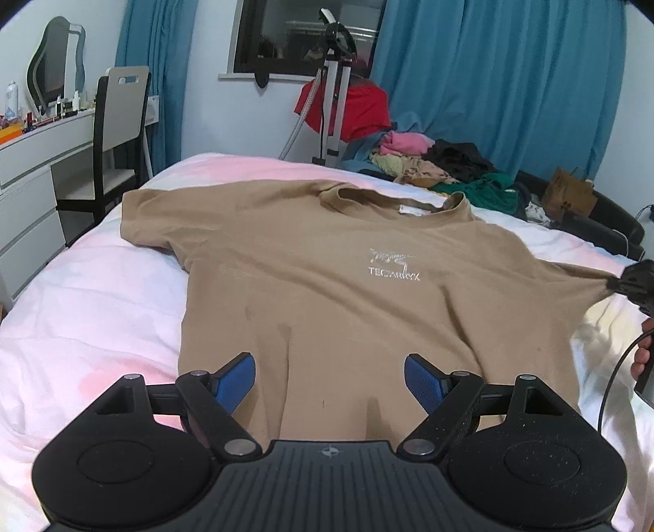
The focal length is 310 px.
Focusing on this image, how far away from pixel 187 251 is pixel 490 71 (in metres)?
1.717

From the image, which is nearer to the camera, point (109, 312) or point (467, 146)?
point (109, 312)

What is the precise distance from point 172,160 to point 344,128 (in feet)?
3.497

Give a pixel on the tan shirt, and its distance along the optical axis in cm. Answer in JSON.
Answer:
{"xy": [327, 294], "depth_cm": 28.5}

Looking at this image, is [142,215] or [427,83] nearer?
[142,215]

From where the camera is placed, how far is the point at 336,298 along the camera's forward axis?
28.2cm

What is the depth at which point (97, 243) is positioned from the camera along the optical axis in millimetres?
314

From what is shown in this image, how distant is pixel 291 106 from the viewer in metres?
1.415

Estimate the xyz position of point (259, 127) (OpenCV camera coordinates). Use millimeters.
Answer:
(-392, -870, 1485)

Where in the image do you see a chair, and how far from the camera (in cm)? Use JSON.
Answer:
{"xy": [118, 135], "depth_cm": 90.9}

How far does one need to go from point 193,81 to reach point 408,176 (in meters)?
1.320

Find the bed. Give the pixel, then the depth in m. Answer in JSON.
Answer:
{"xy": [81, 319], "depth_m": 0.214}

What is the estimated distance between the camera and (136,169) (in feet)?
3.893

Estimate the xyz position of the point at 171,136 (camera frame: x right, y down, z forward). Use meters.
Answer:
(-0.931, -0.867, 1.440)

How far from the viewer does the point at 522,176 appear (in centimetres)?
144.9

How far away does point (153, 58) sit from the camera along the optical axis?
1106mm

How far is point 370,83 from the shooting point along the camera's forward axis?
1.077 metres

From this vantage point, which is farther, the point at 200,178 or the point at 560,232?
the point at 560,232

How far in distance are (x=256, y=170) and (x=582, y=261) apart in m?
0.743

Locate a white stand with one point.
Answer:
(333,111)

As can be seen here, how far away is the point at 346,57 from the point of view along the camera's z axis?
0.933 meters
